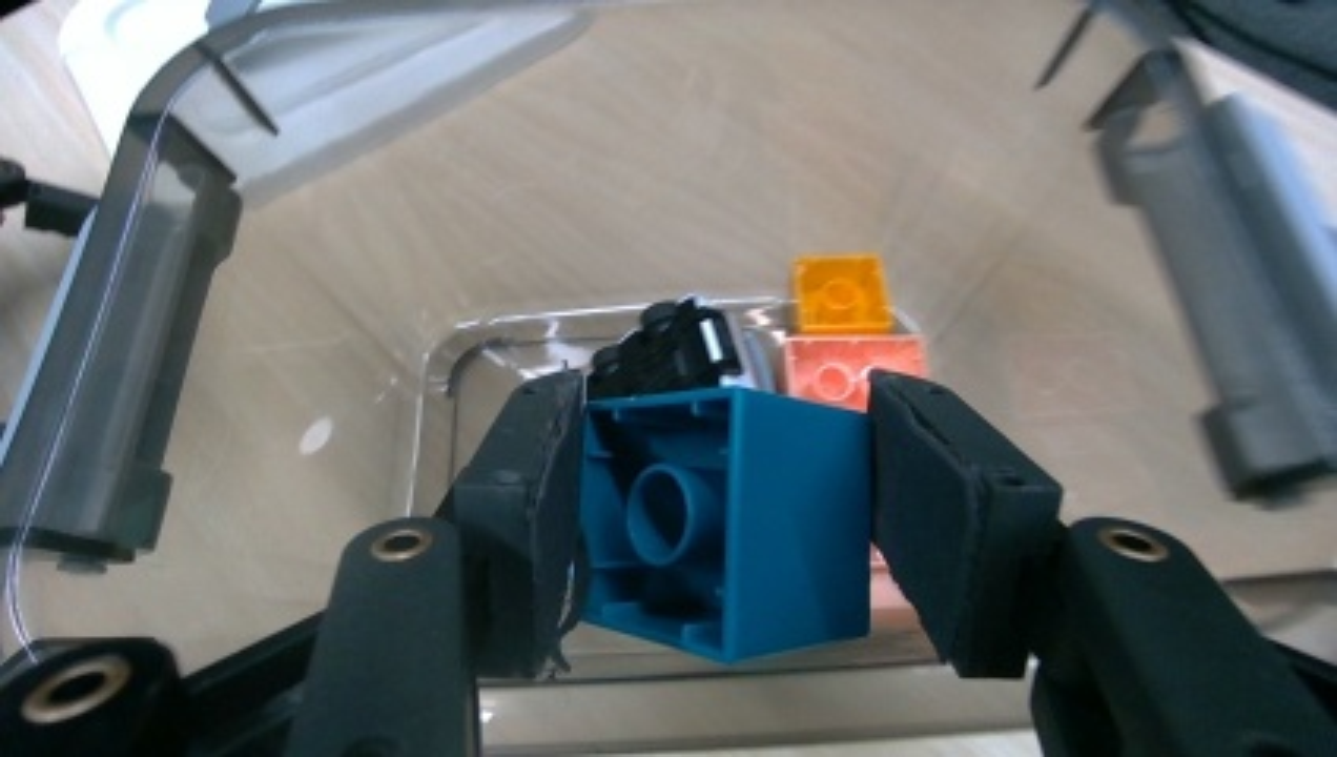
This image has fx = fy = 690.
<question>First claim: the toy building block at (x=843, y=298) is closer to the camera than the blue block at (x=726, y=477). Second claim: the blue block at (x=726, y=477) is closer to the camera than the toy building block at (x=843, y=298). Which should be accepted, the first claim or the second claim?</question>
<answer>the second claim</answer>
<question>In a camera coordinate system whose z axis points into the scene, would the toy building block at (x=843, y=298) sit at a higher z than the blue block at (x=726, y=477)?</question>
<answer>yes</answer>
